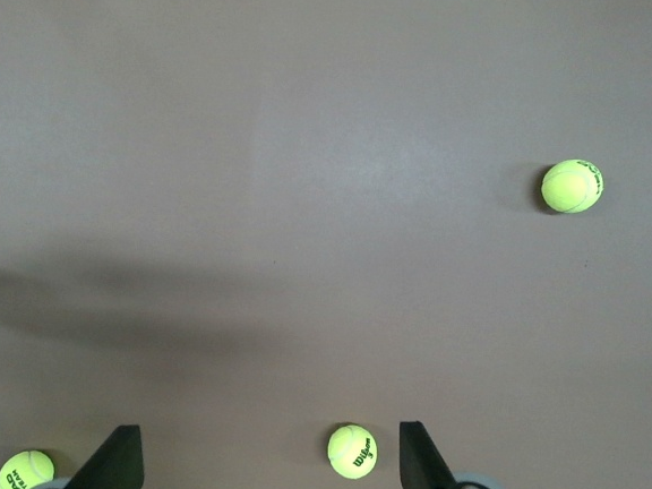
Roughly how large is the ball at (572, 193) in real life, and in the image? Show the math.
Physical size ≈ 6.4 cm
Edges: (572, 160), (572, 212)
Apparent size = 212 - 160 = 52 px
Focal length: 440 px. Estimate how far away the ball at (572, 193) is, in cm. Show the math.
Depth = focal length * physical size / apparent size = 440 * 6.4 / 52 = 54.2 cm
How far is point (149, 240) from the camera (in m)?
0.601
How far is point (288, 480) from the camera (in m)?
0.654
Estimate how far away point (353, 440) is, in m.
0.591
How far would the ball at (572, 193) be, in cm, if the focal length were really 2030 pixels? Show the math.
Depth = focal length * physical size / apparent size = 2030 * 6.4 / 52 = 249.8 cm
